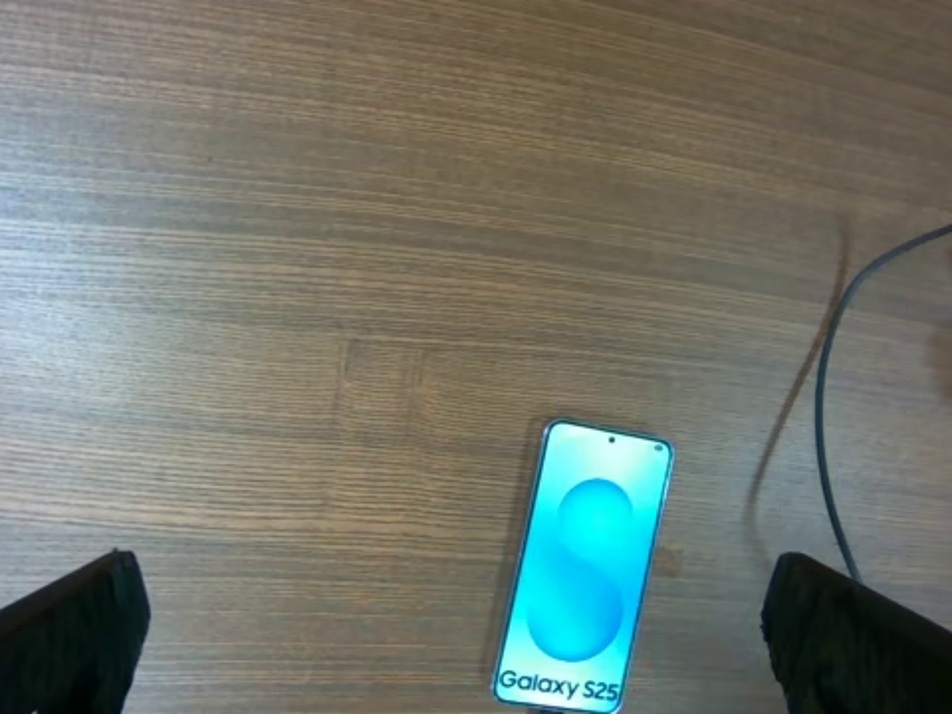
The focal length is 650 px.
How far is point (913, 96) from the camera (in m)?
0.368
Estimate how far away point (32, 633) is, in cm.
7.1
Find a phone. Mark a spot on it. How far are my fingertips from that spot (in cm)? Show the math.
Where the fingertips would meet: pixel (456, 586), depth ≈ 9.5 cm
Phone: pixel (605, 469), depth ≈ 32.7 cm
Forward = object depth - fingertip depth = 32.7 - 9.5 = 23.2 cm
Right of the fingertips ≈ 7.4 cm
Down from the fingertips ≈ 2.2 cm
Distance = √(forward² + right² + down²) = √(23.2² + 7.4² + 2.2²) = 24.5 cm
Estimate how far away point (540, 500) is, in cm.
32.3
